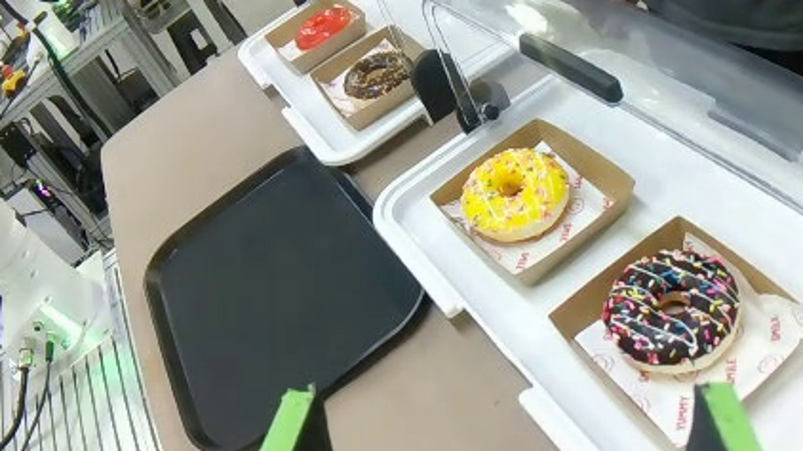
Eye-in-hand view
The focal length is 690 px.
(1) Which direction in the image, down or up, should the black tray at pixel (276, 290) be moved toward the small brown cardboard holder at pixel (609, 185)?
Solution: up
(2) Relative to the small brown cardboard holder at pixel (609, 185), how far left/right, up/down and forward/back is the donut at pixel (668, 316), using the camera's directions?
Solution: right: 16 millimeters / down: 87 millimeters / back: 133 millimeters
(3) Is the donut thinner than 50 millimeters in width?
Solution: no
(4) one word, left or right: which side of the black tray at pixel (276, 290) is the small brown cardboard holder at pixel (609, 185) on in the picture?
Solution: right
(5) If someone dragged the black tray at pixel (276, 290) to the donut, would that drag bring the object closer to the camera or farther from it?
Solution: closer
